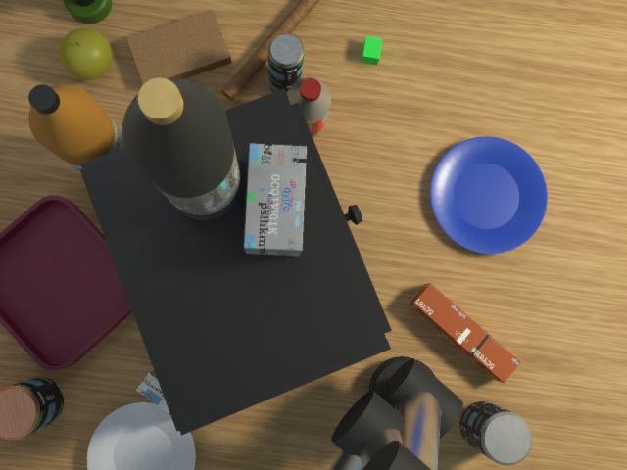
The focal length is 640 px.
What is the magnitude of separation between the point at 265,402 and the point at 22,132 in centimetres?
58.5

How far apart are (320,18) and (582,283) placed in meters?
0.62

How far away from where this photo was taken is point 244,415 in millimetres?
988

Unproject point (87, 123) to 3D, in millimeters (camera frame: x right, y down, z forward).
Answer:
(-278, -137, 775)

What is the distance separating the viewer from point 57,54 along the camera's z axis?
103.5 centimetres

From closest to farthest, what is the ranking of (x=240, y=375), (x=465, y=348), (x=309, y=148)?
(x=240, y=375) < (x=309, y=148) < (x=465, y=348)

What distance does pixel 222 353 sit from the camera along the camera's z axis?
0.73 m

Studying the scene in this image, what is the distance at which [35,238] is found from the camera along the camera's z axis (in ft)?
3.26

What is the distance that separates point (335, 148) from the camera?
3.436ft

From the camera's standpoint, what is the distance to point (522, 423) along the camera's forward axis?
2.971 feet

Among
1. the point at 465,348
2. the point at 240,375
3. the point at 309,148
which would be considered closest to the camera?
the point at 240,375

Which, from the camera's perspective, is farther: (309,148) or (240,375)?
(309,148)

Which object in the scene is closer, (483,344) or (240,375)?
(240,375)

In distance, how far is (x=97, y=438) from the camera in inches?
37.50

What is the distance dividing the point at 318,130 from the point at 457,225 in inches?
10.67

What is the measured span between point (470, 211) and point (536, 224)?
0.348 ft

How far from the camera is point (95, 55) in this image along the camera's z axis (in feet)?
3.19

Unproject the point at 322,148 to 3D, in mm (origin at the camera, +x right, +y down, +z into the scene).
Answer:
(15, -143, 1046)

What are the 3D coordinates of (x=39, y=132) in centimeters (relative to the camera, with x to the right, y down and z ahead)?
(-33.4, -12.5, 76.6)

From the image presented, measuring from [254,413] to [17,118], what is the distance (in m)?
0.61

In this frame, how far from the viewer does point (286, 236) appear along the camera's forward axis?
2.245 ft

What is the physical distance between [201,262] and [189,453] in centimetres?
37.2

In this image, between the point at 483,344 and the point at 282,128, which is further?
the point at 483,344
